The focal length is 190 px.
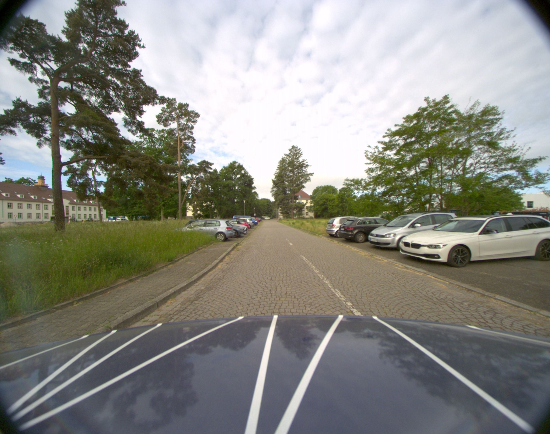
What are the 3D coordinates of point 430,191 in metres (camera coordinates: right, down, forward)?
(10.27, -1.84, 12.87)

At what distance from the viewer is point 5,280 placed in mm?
3304

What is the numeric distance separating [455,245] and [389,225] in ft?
13.3

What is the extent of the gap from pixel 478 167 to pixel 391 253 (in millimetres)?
16180

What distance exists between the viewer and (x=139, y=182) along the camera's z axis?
14477mm

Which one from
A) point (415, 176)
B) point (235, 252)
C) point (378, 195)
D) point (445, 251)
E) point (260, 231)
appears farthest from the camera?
point (260, 231)

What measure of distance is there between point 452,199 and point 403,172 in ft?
15.2

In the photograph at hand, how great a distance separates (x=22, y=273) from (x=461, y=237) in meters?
10.9

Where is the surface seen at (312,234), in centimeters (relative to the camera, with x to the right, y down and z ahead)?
(335, 144, 1769)

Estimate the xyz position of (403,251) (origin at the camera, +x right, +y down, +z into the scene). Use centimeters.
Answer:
(442, 112, 668)

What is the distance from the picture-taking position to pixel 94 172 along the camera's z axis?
50.8m

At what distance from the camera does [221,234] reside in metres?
12.4

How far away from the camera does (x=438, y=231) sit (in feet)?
23.2

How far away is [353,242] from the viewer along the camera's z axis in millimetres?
11780

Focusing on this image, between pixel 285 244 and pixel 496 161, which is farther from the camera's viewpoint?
pixel 496 161

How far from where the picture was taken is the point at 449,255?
5.49 m

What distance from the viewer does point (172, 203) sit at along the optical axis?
54388mm

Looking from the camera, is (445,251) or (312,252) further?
(312,252)

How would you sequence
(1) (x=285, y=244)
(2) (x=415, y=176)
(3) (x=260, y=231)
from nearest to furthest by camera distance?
(1) (x=285, y=244) < (2) (x=415, y=176) < (3) (x=260, y=231)

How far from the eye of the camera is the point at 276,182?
251 ft

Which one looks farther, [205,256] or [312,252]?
[312,252]

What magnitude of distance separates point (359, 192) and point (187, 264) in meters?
15.7

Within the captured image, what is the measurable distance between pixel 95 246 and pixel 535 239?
1241cm
